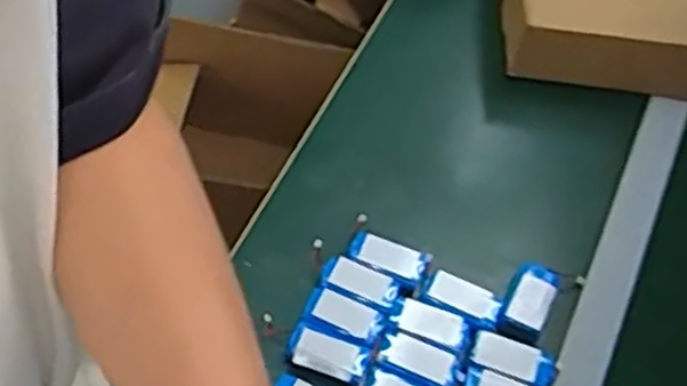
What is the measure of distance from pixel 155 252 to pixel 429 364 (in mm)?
455

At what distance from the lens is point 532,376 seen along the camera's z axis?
748mm

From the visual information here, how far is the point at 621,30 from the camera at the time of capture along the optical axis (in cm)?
92.0

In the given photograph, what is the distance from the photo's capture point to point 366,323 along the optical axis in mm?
754

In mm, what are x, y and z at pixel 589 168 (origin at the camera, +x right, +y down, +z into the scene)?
(238, -22, 919)

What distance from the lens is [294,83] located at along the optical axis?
1.337 m

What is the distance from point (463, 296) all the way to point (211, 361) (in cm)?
51.6

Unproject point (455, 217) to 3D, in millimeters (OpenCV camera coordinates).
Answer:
(102, 24, 848)

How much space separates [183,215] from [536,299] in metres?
0.517

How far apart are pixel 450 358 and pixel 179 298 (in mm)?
469

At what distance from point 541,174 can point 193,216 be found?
0.622m

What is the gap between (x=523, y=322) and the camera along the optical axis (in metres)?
0.783

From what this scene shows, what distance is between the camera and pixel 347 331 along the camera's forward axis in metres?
0.747

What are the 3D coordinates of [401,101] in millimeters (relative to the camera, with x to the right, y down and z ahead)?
(57, -97, 954)

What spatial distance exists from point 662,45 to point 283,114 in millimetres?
548

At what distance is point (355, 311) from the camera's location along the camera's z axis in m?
0.760

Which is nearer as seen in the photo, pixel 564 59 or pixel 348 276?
pixel 348 276

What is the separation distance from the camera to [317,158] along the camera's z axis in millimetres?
868

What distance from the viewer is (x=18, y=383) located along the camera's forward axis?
0.369 metres
